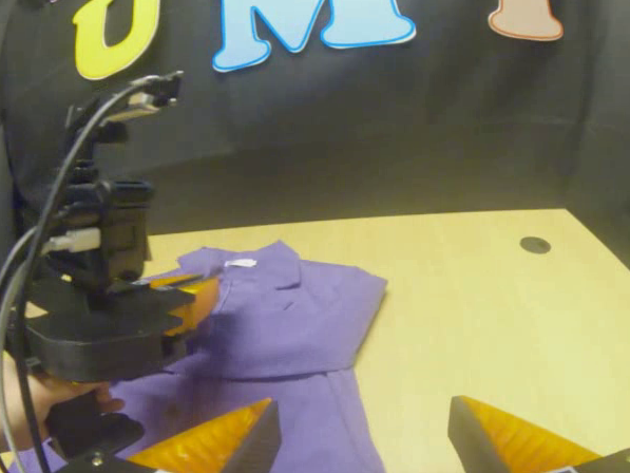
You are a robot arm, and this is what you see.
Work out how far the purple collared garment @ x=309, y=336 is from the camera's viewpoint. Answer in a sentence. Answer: Along the camera's viewing axis, the purple collared garment @ x=309, y=336 is 36.8 cm out.
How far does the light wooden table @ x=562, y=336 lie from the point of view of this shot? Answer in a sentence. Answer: The distance from the camera to the light wooden table @ x=562, y=336 is 30.1 cm.
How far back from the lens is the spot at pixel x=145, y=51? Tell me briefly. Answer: The depth of the spot at pixel x=145, y=51 is 53.7 cm.
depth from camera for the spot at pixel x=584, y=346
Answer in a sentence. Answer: The estimated depth of the spot at pixel x=584, y=346 from the camera is 27.7 cm.
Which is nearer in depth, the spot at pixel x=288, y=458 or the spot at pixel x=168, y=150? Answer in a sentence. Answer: Between the spot at pixel x=288, y=458 and the spot at pixel x=168, y=150, the lens is nearest to the spot at pixel x=288, y=458.
